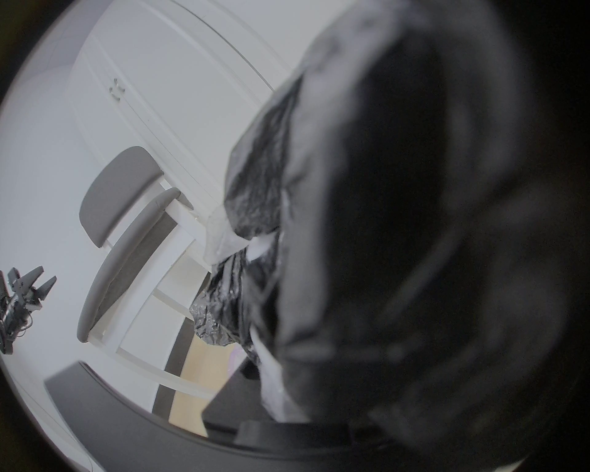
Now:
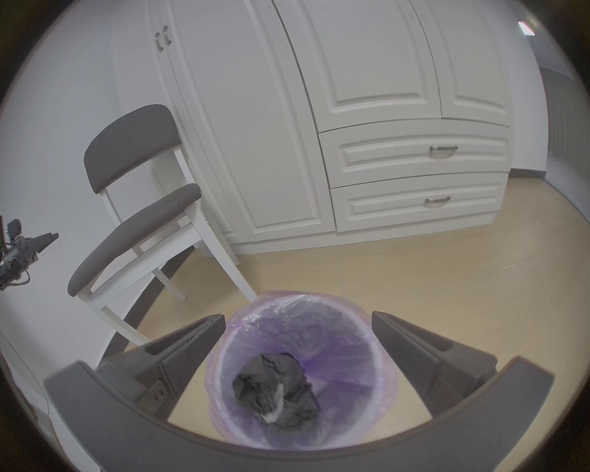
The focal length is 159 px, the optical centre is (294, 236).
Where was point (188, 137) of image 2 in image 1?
[169, 165]
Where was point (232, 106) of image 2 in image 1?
[197, 118]
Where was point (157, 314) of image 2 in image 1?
[196, 352]
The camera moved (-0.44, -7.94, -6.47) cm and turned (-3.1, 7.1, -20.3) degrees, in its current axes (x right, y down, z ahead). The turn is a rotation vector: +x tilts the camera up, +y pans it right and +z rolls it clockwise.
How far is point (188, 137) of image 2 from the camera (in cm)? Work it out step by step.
Match in image 1: (169, 165)
Lens distortion: too large to triangulate
Estimated depth ≈ 46.6 cm
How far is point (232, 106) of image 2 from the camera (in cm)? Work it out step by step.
Match in image 1: (197, 118)
Lens distortion: too large to triangulate
Estimated depth ≈ 39.4 cm
